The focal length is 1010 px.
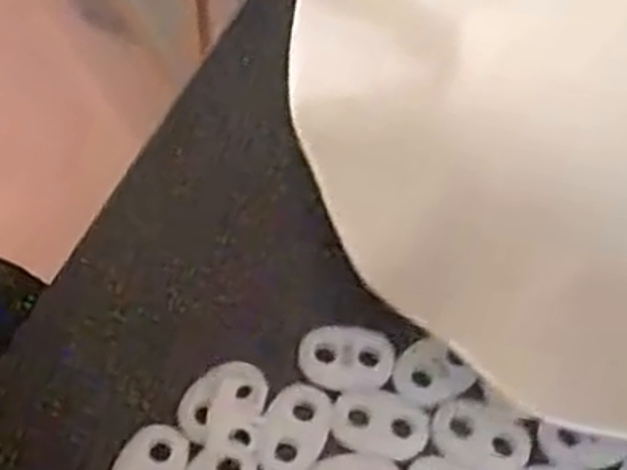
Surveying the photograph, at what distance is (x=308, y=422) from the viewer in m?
0.238

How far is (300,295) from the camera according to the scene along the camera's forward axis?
266mm

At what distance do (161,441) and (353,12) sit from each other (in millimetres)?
121

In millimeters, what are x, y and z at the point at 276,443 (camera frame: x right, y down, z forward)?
(-9, 48, 234)

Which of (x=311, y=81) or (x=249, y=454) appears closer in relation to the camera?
(x=249, y=454)

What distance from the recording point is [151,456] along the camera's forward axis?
0.234 metres

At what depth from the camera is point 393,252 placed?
0.789 ft

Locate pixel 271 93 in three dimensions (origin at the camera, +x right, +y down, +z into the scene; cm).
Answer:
(-1.1, -3.6, 25.6)

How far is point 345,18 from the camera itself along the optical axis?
26.7cm

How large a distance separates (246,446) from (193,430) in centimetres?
1.3

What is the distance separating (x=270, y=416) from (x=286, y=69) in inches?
3.42

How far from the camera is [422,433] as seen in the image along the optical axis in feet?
0.783

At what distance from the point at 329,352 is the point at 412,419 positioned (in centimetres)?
2.5

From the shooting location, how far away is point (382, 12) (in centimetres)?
27.2

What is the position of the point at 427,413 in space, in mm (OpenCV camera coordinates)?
(26, 41, 241)

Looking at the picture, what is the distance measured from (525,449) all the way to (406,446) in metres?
0.027

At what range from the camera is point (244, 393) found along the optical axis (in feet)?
0.777

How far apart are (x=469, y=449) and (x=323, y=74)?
3.88 inches

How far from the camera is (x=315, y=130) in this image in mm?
255
